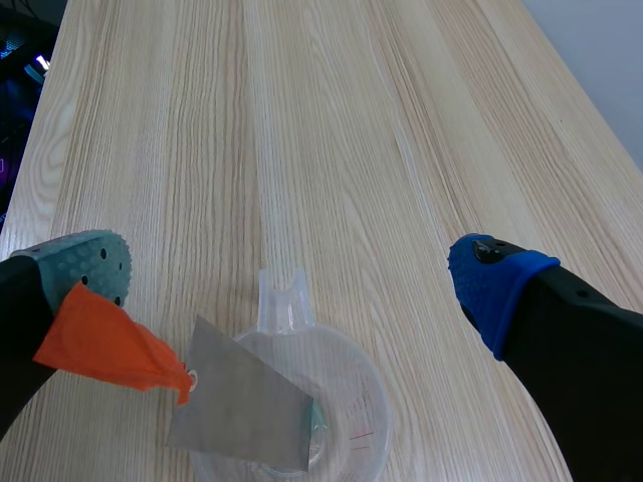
Tell me how much more distant the spot at pixel 291,39 is than the spot at pixel 223,153. A rough figure will do. 92 mm
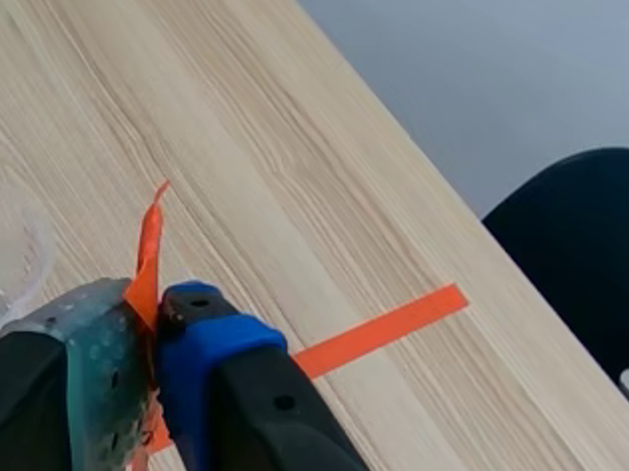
Tell me how much more distant the spot at pixel 496,182 is than the spot at pixel 598,312. A rough figure will do. 616 mm
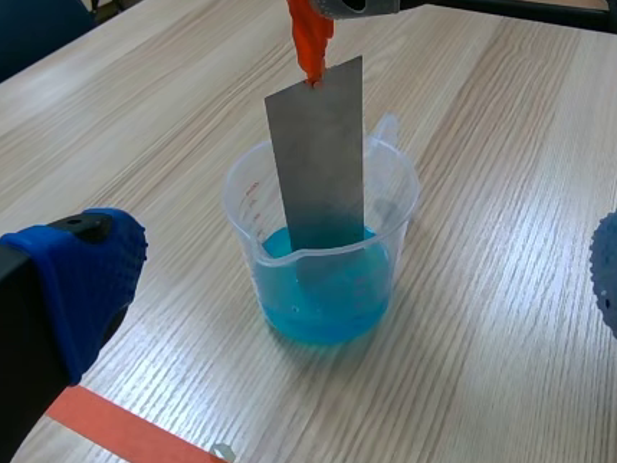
Tell me how much more distant the spot at pixel 91,176 is than the spot at pixel 161,256. A rough figure will do. 67 mm
